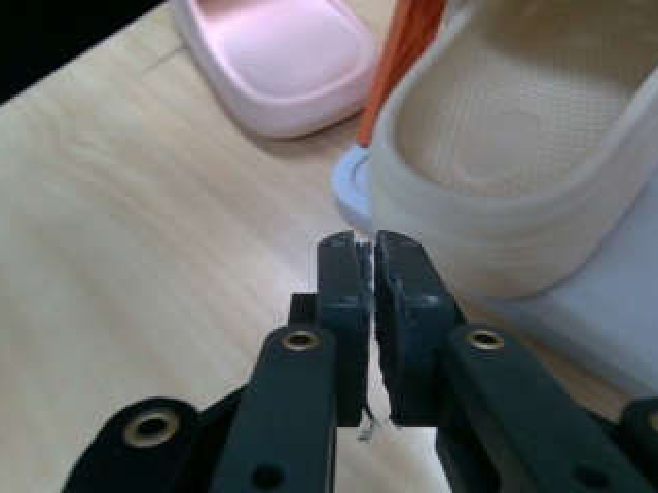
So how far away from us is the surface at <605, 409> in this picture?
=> ~6 in.
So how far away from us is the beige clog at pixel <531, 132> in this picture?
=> ~6 in.
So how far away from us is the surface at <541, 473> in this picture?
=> ~2 in.
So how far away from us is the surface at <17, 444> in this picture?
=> ~7 in.
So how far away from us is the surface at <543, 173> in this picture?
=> ~6 in.
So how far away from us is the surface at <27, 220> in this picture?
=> ~10 in.
